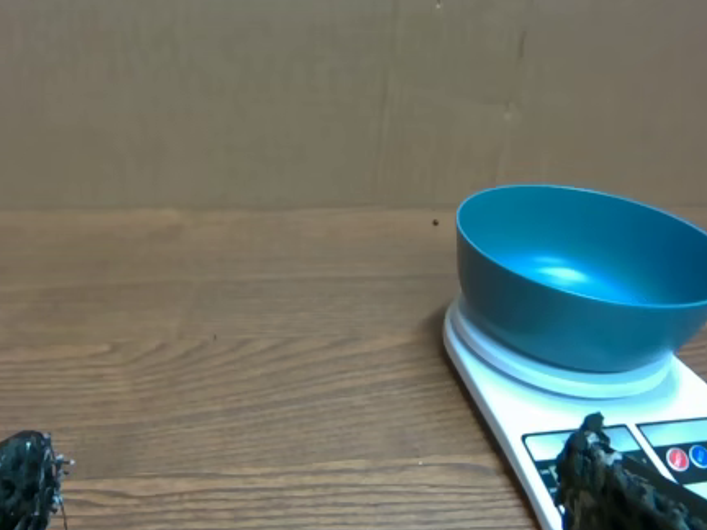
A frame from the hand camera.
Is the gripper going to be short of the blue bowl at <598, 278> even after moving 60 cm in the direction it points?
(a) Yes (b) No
(b)
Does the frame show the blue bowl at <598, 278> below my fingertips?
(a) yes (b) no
(b)
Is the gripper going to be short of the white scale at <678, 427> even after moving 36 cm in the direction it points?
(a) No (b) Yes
(a)
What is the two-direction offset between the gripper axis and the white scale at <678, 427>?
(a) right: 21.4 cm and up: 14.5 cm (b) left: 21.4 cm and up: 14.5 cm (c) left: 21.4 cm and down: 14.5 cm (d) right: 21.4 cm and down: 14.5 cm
(d)
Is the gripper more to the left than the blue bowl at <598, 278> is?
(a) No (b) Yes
(b)
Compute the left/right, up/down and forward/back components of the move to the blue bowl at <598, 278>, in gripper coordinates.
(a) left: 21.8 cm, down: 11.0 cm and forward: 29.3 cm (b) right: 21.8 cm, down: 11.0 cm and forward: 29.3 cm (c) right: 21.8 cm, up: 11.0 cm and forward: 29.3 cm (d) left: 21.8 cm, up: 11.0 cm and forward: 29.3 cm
(b)
